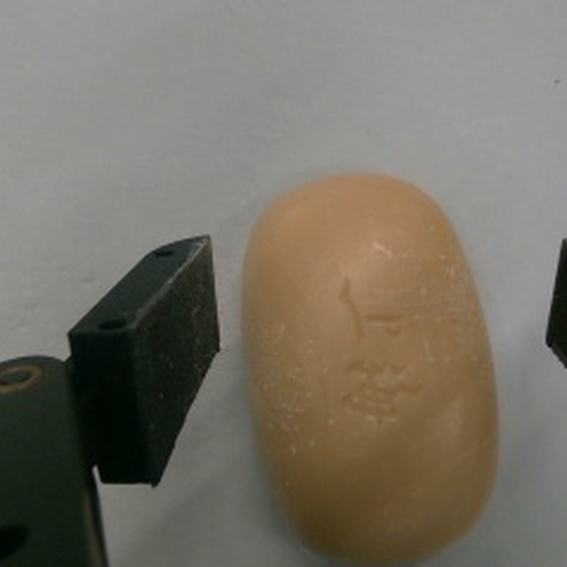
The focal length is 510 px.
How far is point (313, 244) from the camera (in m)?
0.105
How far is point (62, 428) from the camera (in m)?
0.061
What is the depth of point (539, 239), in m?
0.150
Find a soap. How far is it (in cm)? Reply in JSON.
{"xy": [367, 348], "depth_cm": 9.8}
